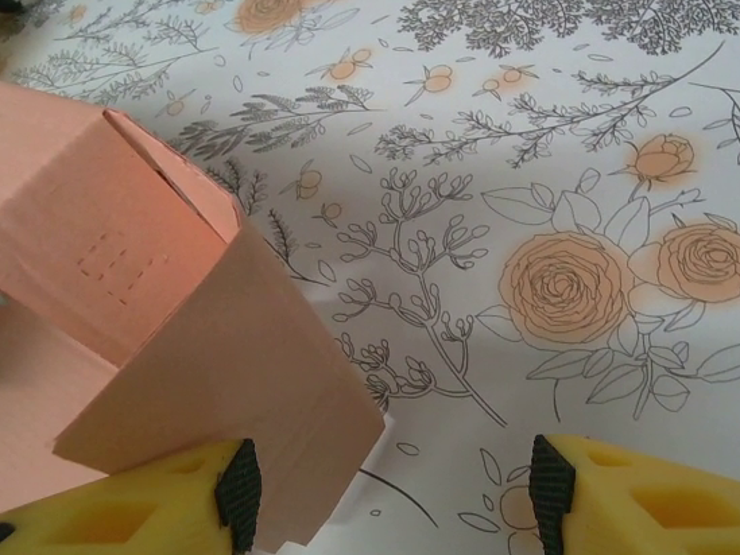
farthest of pixel (380, 464) and pixel (372, 8) - Pixel (372, 8).
camera-to-pixel (692, 204) distance - 159 mm.
pixel (433, 458) distance from pixel (18, 402) - 168 mm.
pixel (704, 143) depth estimate - 166 mm.
pixel (112, 59) depth (from camera) - 303 mm.
pixel (433, 458) depth from viewpoint - 153 mm.
point-to-point distance pixel (372, 8)–pixel (704, 143) - 162 mm.
lens-to-pixel (18, 402) distance - 213 mm.
